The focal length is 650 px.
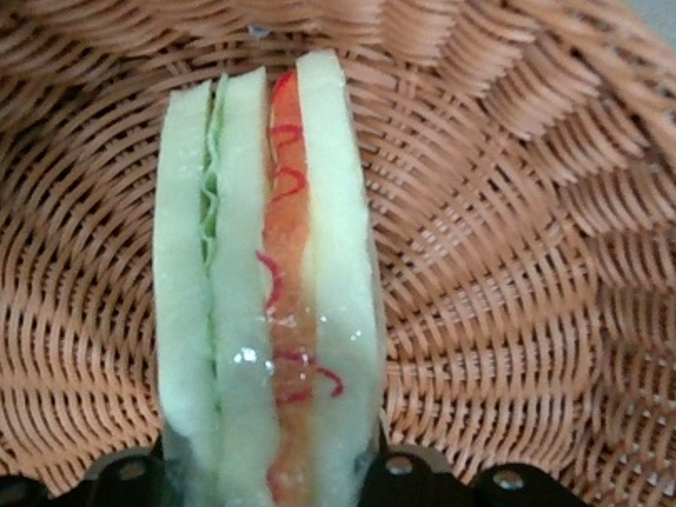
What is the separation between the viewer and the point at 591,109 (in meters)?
0.158

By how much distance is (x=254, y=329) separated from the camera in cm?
14.0

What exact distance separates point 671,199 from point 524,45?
54 mm

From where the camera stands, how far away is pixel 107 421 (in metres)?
0.233

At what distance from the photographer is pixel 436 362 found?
212 millimetres

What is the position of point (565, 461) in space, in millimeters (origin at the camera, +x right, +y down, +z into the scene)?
(79, 72, 226)

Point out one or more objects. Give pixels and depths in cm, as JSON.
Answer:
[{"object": "triangular white-bread sandwich", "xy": [267, 301], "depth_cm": 14.1}]

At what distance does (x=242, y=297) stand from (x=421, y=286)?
3.09 inches

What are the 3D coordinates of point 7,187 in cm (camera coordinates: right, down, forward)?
(-10.4, -2.1, 20.6)

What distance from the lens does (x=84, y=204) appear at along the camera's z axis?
207 mm

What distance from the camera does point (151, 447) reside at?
136mm

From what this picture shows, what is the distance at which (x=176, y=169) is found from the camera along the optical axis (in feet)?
0.500

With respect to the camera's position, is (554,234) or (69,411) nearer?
(554,234)

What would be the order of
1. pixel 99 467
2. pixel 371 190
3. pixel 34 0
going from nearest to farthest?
pixel 99 467 < pixel 34 0 < pixel 371 190

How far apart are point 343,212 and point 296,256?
0.047 feet

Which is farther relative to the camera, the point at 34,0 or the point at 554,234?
the point at 554,234

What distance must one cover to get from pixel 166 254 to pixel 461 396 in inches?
4.57

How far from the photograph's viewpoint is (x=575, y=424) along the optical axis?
0.730 feet
